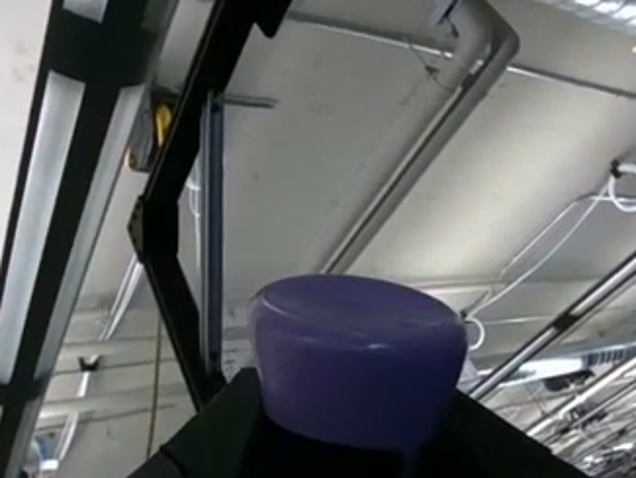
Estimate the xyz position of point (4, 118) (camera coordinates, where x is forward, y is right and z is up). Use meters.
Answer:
(1.977, -0.996, 0.382)

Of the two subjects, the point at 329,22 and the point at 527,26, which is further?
the point at 527,26

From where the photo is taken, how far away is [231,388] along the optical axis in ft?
0.315

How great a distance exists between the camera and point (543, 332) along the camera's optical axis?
12.461ft

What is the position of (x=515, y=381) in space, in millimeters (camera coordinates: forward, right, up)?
(4078, 1257, -913)

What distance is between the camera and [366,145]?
248.7cm

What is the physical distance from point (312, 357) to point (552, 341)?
4.073 meters

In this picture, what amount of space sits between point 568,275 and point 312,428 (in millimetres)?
3881

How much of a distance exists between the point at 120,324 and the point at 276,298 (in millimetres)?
2892

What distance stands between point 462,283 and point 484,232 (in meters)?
0.347

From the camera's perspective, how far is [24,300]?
4.774 feet

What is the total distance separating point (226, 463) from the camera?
7.0 cm

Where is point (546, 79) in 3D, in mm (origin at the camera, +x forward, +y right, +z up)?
(2590, 890, 619)

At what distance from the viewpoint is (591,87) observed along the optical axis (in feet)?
8.942

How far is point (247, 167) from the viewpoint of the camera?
2.334 m

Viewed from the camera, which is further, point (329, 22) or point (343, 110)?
point (343, 110)

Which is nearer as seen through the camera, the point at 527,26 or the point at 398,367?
the point at 398,367

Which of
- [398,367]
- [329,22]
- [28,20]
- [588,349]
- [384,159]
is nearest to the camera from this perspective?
[398,367]

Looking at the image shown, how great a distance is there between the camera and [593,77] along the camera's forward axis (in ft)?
8.804

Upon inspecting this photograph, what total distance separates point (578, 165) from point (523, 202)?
29.0 cm

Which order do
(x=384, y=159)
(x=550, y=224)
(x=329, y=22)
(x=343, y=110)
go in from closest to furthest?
(x=329, y=22), (x=343, y=110), (x=384, y=159), (x=550, y=224)

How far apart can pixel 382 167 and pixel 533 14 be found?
75.4 cm

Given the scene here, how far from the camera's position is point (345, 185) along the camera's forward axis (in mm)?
2572
